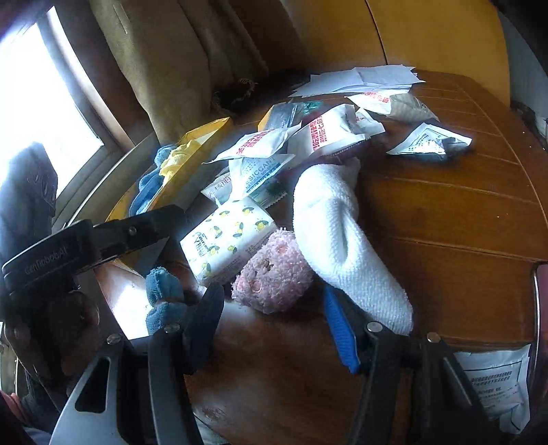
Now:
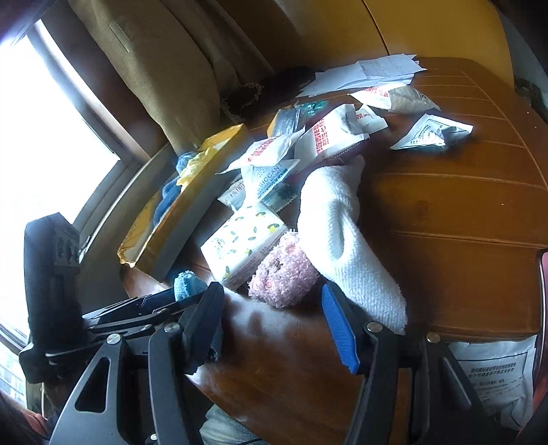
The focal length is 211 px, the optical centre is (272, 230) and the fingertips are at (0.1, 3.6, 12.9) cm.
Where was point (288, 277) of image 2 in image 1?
[280, 279]
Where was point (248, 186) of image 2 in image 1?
[236, 179]
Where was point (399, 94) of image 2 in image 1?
[401, 101]
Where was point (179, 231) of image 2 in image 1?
[158, 224]
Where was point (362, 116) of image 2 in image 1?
[358, 119]
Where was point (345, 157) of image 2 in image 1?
[342, 157]
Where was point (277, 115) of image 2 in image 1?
[272, 110]
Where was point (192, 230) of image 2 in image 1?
[173, 223]
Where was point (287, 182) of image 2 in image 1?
[278, 178]
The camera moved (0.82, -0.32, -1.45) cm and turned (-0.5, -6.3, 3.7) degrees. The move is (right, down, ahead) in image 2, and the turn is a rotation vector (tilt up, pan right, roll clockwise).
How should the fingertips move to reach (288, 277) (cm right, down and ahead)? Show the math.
Match in image 1: (280, 279)
Lens distortion: small
With the camera's turn undone = (280, 279) rotated by (0.5, 6.3, -3.7) degrees = (307, 276)
Parallax in x = 307 − 288 = 19 px
Pixels from centre = 307 − 272 = 35 px
Depth = (focal length × move right − pixels from centre × move ahead) ÷ parallax = (211 × 0.82 − 35 × (-1.45)) ÷ 19 = (173.02 − (-50.75)) ÷ 19 = 223.77 ÷ 19 = 11.8 cm
Right of the camera = (x − centre x) × depth ÷ focal length = (288 − 272) × 11.8 ÷ 211 = 0.9 cm
Down from the camera = (y − centre y) × depth ÷ focal length = (277 − 230) × 11.8 ÷ 211 = 2.6 cm
From the fingertips = (right, down, depth) − fingertips = (0.9, 2.6, 11.8) − (0.1, 3.6, 12.9) = (0.8, -1.0, -1.1) cm
Would the fingertips close on that exact spot? maybe
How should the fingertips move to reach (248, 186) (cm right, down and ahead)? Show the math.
Match in image 1: (236, 179)
Lens distortion: small
With the camera's turn undone = (236, 179) rotated by (0.5, 6.3, -3.7) degrees = (256, 179)
Parallax in x = 256 − 248 = 8 px, too small to triangulate
Depth by eye ≈ 21.2 cm
Right of the camera ≈ -2.5 cm
Down from the camera ≈ -4.6 cm
From the fingertips = (right, down, depth) − fingertips = (-2.5, -4.6, 21.2) − (0.1, 3.6, 12.9) = (-2.6, -8.2, 8.3) cm
Would the fingertips close on that exact spot? no
